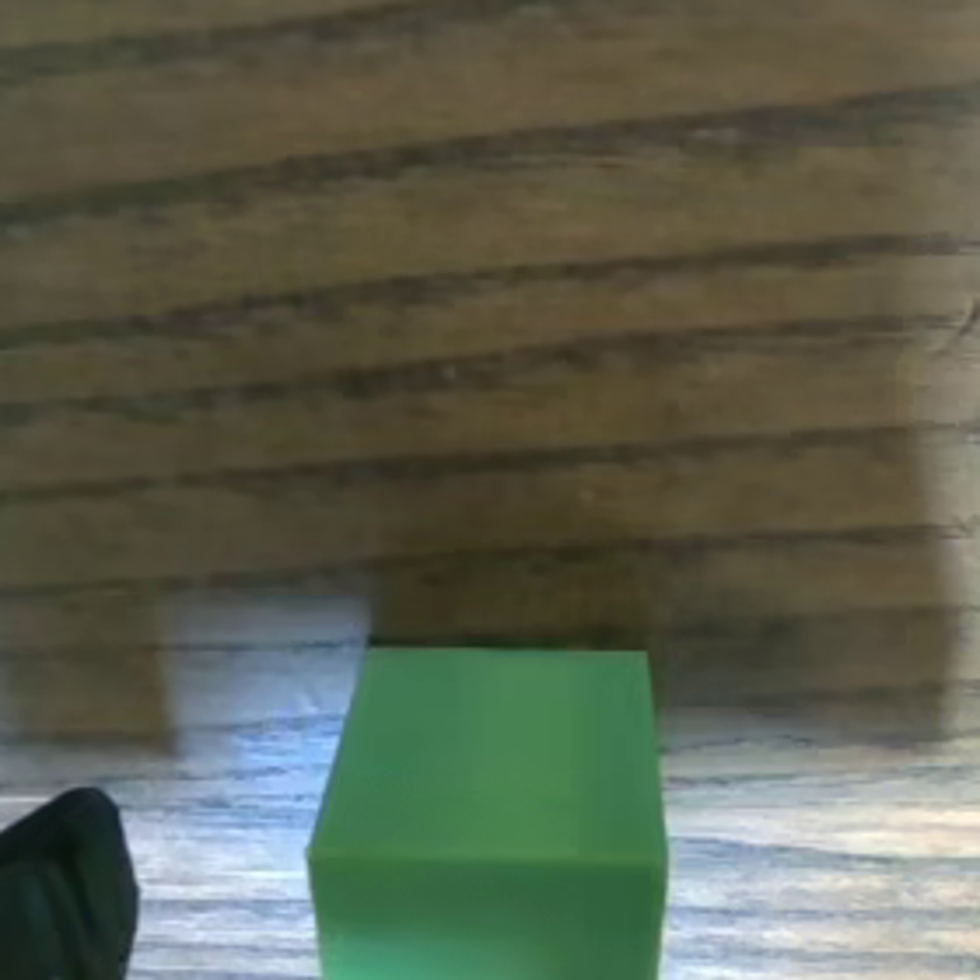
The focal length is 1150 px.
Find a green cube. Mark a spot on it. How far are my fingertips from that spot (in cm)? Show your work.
Where the fingertips would meet: pixel (573, 848), depth ≈ 9.8 cm
Green cube: pixel (491, 866), depth ≈ 8.2 cm
Ahead = object depth − fingertip depth = 8.2 − 9.8 = -1.6 cm
Right of the fingertips ≈ -0.6 cm
Down from the fingertips ≈ -0.3 cm
Straight-line distance = √(ahead² + right² + down²) = √((-1.6)² + (-0.6)² + (-0.3)²) = 1.7 cm
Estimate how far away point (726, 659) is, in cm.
10.8
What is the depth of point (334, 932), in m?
0.085
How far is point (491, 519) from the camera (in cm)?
10.1
